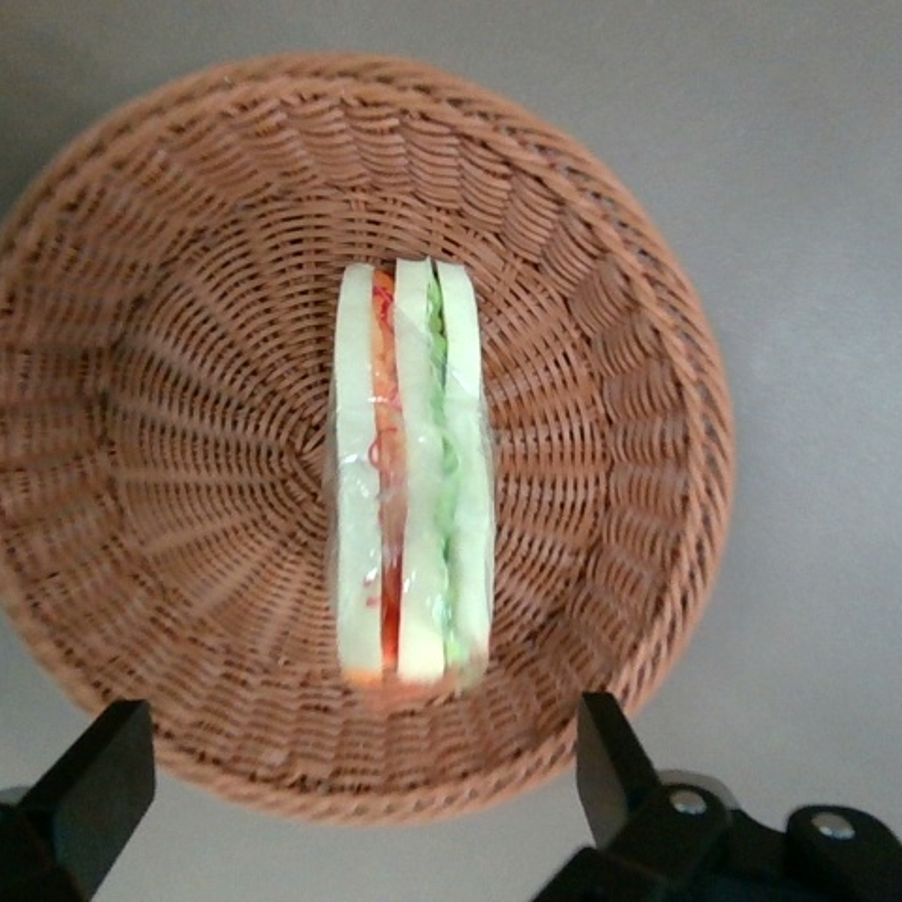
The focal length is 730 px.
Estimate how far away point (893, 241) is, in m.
0.29
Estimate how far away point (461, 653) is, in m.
0.24
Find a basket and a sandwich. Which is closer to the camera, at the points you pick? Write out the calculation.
Basket: at (91, 435), depth ≈ 30.9 cm
Sandwich: at (408, 498), depth ≈ 24.1 cm
Comparison: 24.1 < 30.9
Answer: sandwich
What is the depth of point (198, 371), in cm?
30.5
